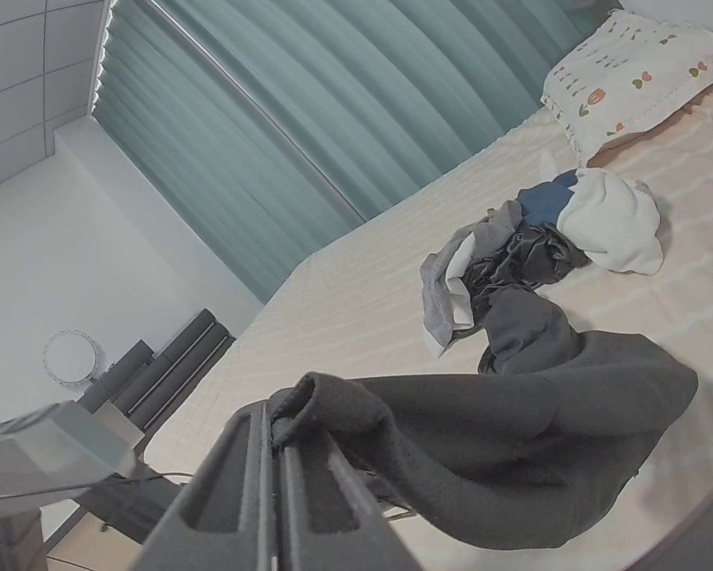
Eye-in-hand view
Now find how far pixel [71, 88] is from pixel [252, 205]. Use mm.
2101 mm

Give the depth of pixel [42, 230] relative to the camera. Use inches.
85.3 in

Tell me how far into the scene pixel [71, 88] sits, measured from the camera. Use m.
1.862 m

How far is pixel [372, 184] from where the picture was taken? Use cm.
197.5 cm

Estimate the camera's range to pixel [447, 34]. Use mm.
1273 mm

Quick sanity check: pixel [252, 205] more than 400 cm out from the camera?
Nope

